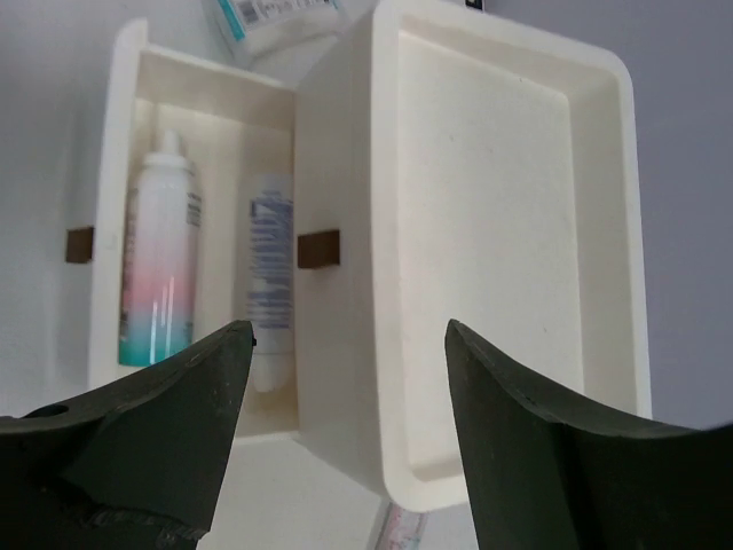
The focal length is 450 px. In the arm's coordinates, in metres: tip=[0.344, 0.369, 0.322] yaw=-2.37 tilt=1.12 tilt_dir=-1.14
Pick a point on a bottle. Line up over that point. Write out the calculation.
Bottle: at (270, 206)
Going straight down, the gripper lands at: (278, 332)
Error right in the picture ≈ 0.047 m
Error up in the picture ≈ 0.099 m
Picture right, in the arm's axes = (cos(yaw), sin(yaw)) = (cos(-2.37), sin(-2.37)) = (-0.717, -0.697)
Picture up, in the arm's axes = (-sin(yaw), cos(yaw)) = (0.697, -0.717)
Move = error right * picture right + error up * picture up = 0.047 * (-0.717, -0.697) + 0.099 * (0.697, -0.717) = (0.035, -0.104) m
New position = tip + move = (0.344, 0.369) + (0.035, -0.104) = (0.379, 0.265) m
Length of the move = sqrt(0.035^2 + (-0.104)^2) = 0.110 m
Lined up before moving (within 0.02 m)? 0.110 >= 0.02, so no
